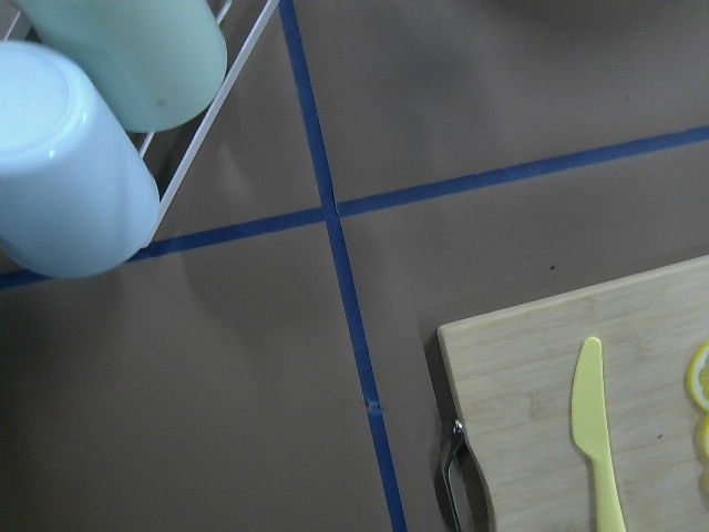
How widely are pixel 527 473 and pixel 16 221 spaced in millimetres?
322

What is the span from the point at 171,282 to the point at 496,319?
21.3cm

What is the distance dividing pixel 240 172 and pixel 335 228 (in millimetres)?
71

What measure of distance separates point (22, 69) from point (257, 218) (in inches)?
6.60

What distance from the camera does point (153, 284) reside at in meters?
0.337

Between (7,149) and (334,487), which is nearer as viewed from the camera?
(7,149)

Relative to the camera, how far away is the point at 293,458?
34.8cm

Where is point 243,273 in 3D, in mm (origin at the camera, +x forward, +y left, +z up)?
(338, 73, -3)

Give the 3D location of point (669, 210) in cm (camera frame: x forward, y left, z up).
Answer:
(34.3, -21.0, 3.9)

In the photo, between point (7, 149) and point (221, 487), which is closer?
point (7, 149)

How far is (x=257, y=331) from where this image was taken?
34.1cm

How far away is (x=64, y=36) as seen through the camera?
0.615ft

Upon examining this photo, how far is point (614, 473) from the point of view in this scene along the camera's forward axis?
0.340 meters

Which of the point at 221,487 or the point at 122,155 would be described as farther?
the point at 221,487

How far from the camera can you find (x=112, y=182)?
211mm

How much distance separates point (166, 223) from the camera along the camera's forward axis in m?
0.334

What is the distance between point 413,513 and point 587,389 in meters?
0.144

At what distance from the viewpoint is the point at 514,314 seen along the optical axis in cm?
33.3

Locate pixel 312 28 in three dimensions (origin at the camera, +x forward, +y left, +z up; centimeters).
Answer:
(32.8, 2.7, 15.3)

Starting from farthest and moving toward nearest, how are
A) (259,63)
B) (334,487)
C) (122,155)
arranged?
(334,487), (259,63), (122,155)

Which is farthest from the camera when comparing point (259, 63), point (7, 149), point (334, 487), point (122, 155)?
point (334, 487)

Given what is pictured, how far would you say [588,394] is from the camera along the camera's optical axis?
33.5 centimetres

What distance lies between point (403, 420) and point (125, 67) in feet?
0.864
